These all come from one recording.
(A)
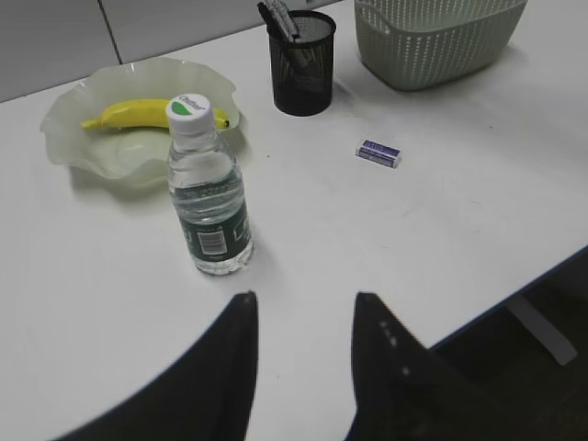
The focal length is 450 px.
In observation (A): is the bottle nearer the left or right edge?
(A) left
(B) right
(A) left
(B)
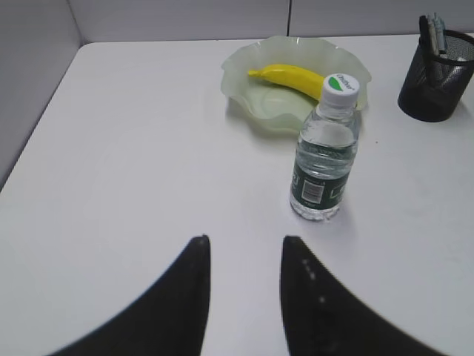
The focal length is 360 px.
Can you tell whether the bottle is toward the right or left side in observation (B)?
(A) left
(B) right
(B) right
